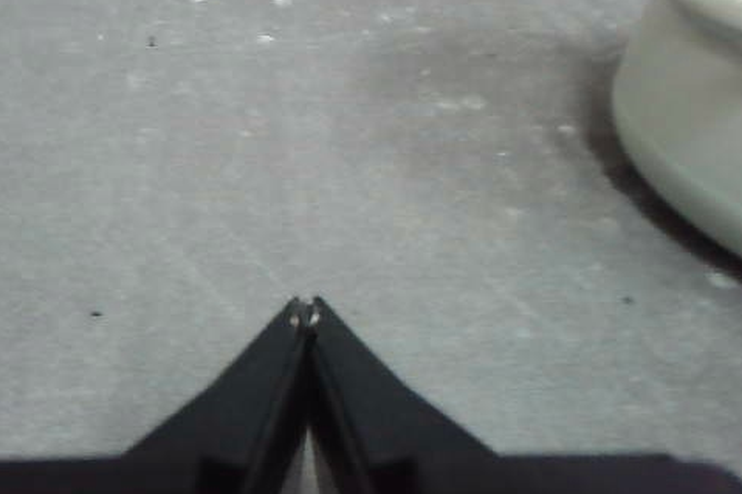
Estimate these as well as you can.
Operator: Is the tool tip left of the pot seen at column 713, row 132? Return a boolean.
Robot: True
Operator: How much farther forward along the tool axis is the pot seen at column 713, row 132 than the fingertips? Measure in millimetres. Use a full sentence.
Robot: The along-axis distance from the fingertips to the pot seen at column 713, row 132 works out to 170 millimeters.
